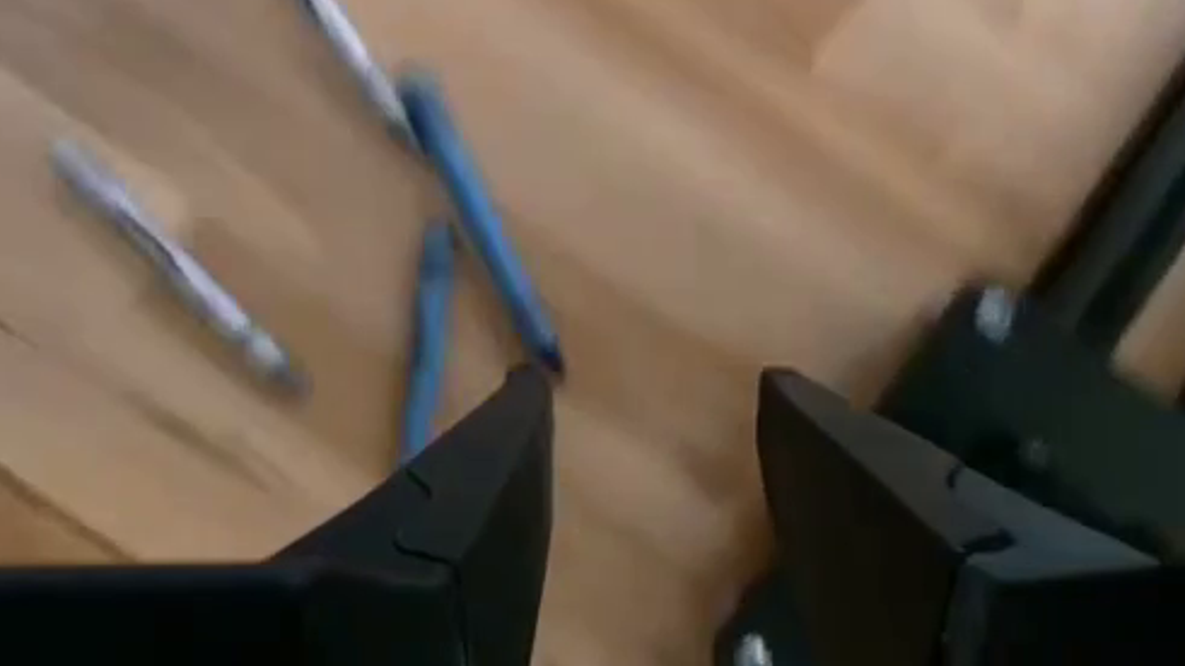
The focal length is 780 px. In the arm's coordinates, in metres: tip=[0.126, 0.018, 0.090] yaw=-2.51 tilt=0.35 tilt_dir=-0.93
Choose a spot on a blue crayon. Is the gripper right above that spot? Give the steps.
Blue crayon: at (430, 121)
Going straight down, the gripper lands at: (632, 328)
Gap right in the image ≈ -0.055 m
Gap up in the image ≈ 0.057 m
Image right, in the arm's axes = (cos(yaw), sin(yaw)) = (cos(-2.51), sin(-2.51)) = (-0.807, -0.590)
Image up, in the arm's axes = (-sin(yaw), cos(yaw)) = (0.590, -0.807)
Move = gap right · image right + gap up · image up = -0.055 · (-0.807, -0.590) + 0.057 · (0.590, -0.807) = (0.078, -0.014) m
New position = tip + move = (0.126, 0.018) + (0.078, -0.014) = (0.204, 0.004) m
Length of the move = √(0.078² + (-0.014)²) = 0.079 m
Lined up (within 0.02 m)? 0.079 ≥ 0.02, so no
